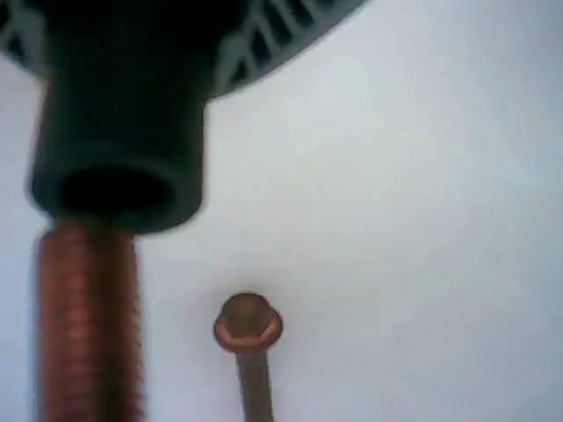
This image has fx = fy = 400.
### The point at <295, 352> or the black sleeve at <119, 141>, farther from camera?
The point at <295, 352>

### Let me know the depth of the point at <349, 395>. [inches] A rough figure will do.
7 inches

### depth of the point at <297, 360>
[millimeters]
189 millimeters

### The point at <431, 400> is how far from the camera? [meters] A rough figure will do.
0.19 meters

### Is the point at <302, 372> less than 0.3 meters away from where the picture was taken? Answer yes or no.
Yes

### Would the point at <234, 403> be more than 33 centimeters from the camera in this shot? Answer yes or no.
No

